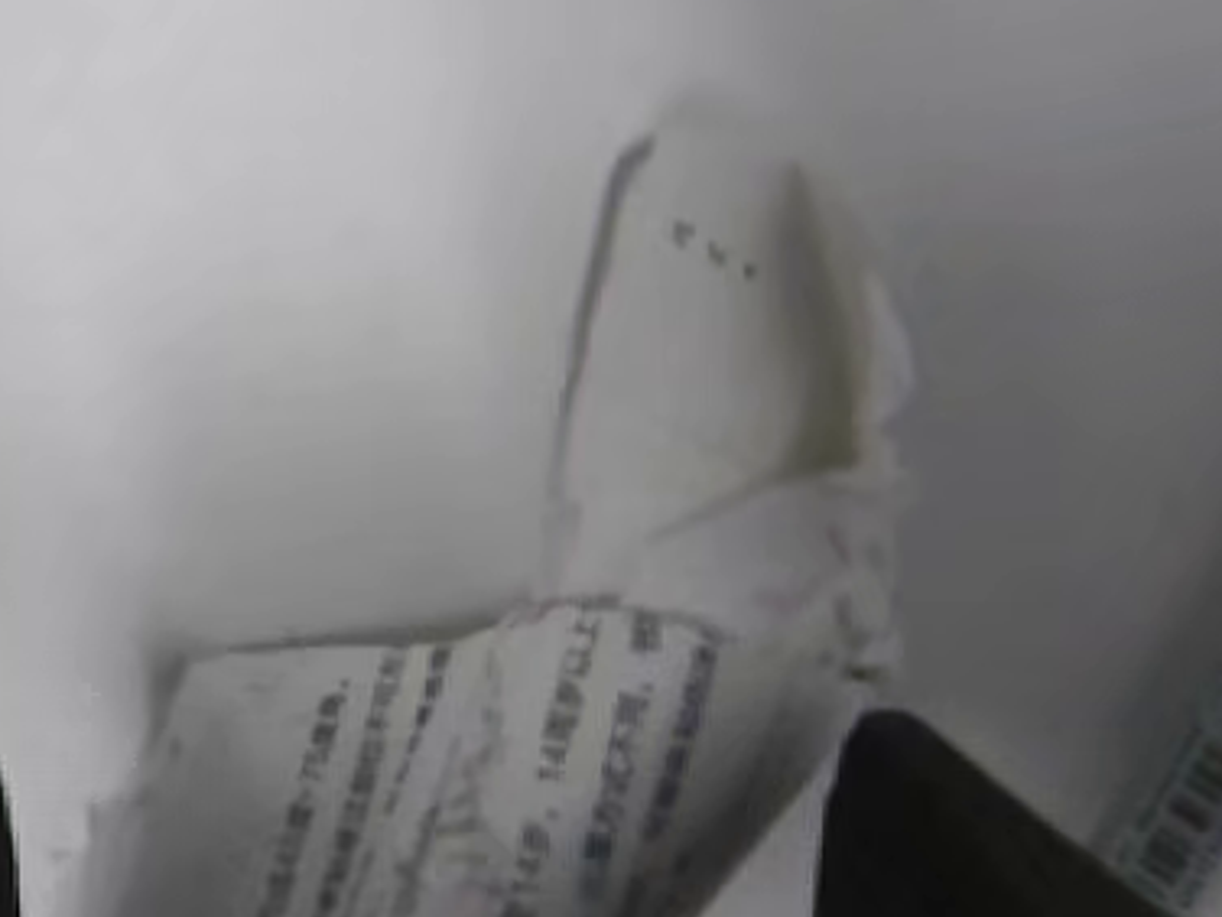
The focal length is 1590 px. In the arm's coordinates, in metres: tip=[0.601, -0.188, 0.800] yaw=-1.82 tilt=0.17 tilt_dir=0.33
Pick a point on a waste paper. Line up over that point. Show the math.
Waste paper: at (485, 882)
Spot straight below the gripper: (426, 847)
Offset right in the picture ≈ 0.005 m
Offset up in the picture ≈ 0.004 m
Picture right, in the arm's axes = (cos(yaw), sin(yaw)) = (cos(-1.82), sin(-1.82)) = (-0.247, -0.969)
Picture up, in the arm's axes = (-sin(yaw), cos(yaw)) = (0.969, -0.247)
Move = offset right × picture right + offset up × picture up = 0.005 × (-0.247, -0.969) + 0.004 × (0.969, -0.247) = (0.003, -0.006) m
New position = tip + move = (0.601, -0.188) + (0.003, -0.006) = (0.604, -0.194) m
Distance to move = √(0.003² + (-0.006)²) = 0.007 m
Lined up before the move (within 0.02 m)? 0.007 < 0.02, so yes
